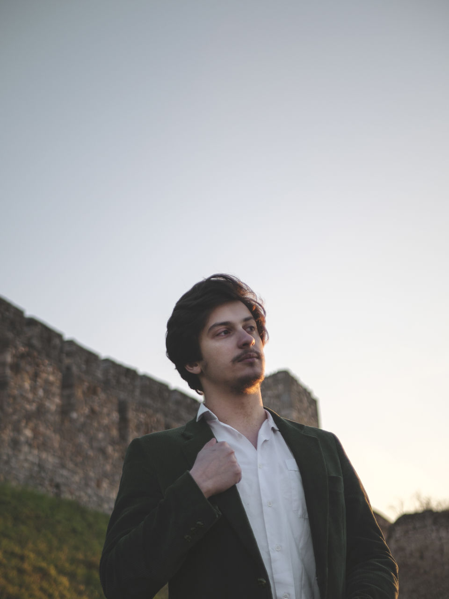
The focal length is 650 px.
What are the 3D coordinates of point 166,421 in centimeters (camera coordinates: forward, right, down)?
(1468, -131, 275)

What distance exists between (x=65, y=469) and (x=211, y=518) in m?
9.53

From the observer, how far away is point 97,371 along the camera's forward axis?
13.1 m

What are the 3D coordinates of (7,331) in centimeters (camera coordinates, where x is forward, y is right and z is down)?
(1066, -355, 53)

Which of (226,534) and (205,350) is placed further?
(205,350)

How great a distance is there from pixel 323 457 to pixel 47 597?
5.25 m

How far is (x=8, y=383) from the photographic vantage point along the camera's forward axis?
10250 millimetres

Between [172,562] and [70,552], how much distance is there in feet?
22.0

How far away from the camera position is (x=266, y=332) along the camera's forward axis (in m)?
2.88

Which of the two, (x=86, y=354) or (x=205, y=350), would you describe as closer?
(x=205, y=350)

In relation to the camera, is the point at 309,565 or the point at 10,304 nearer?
the point at 309,565

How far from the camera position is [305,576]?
2154 mm

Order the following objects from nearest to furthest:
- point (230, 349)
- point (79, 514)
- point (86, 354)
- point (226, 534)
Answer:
1. point (226, 534)
2. point (230, 349)
3. point (79, 514)
4. point (86, 354)

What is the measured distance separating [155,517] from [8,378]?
8.81 metres

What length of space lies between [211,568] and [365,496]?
0.71m

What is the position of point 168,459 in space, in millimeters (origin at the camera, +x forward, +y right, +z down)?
(2367, -203, 581)

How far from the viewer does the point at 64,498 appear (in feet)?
34.2

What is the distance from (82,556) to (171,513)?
674 cm

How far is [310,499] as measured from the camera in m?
2.22

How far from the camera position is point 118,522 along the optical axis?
7.32 feet

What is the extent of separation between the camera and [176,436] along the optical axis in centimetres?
247

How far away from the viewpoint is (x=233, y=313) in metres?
2.67

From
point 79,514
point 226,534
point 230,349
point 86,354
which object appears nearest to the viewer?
point 226,534
